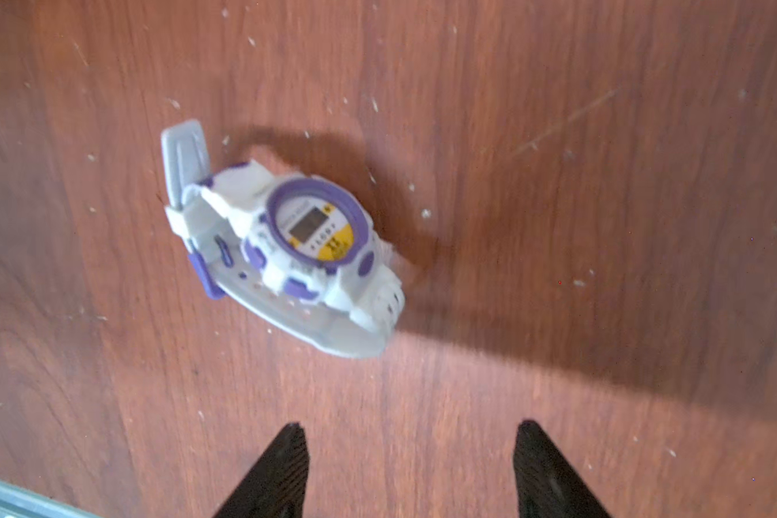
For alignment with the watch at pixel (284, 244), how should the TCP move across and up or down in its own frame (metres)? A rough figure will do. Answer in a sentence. To center the watch at pixel (284, 244) on the tool axis, the gripper moves 0.03 metres to the left and 0.05 metres up.
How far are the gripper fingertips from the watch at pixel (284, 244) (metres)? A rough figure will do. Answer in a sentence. The distance from the fingertips to the watch at pixel (284, 244) is 0.06 metres.
